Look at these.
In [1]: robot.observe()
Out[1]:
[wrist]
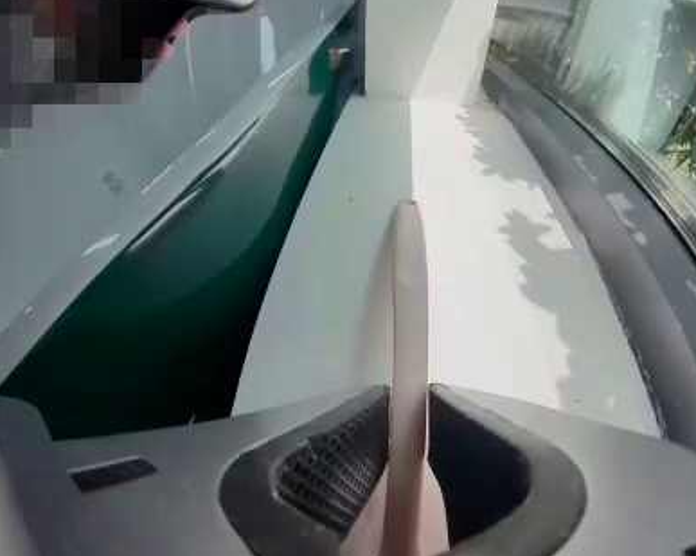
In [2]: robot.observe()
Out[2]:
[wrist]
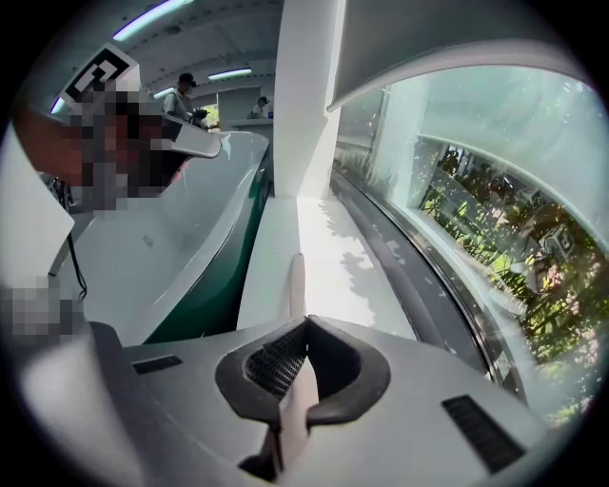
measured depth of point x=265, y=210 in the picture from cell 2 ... 459 mm.
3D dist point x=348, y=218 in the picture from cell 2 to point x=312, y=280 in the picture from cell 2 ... 272 mm.
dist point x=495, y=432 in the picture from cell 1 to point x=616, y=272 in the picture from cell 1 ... 214 mm.
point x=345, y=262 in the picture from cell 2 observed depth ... 311 mm.
